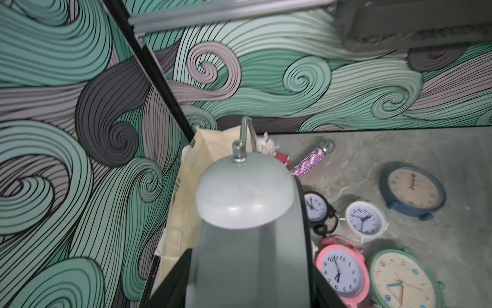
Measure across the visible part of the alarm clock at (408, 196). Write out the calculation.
True size ≈ 13.4 cm
Edge pixels: (402, 213), (420, 168)
Size in the image = √((420 - 402)² + (213 - 168)²) = 48 px
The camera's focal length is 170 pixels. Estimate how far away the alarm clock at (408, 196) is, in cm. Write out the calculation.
Distance from the camera = focal length · true size / size in the image = 170 · 13.4 / 48 = 47.5 cm
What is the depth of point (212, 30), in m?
0.44
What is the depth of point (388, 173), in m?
0.48
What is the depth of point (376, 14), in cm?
25.3
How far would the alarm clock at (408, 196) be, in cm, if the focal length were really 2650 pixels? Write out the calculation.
Distance from the camera = focal length · true size / size in the image = 2650 · 13.4 / 48 = 739.8 cm
